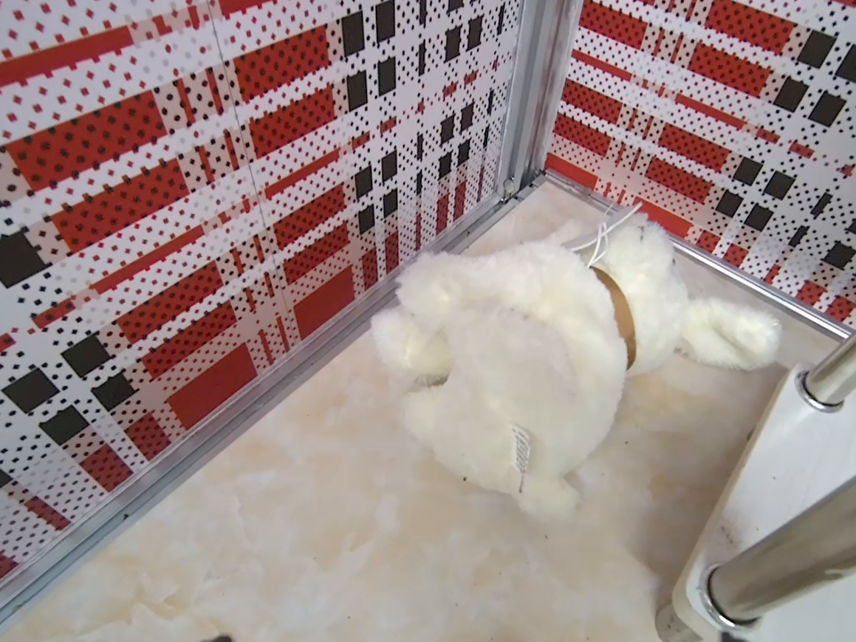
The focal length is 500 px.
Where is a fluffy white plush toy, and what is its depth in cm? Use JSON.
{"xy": [511, 357], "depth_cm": 25.8}
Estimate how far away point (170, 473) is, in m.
0.37
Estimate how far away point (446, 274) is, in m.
0.28
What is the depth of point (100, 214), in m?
0.26
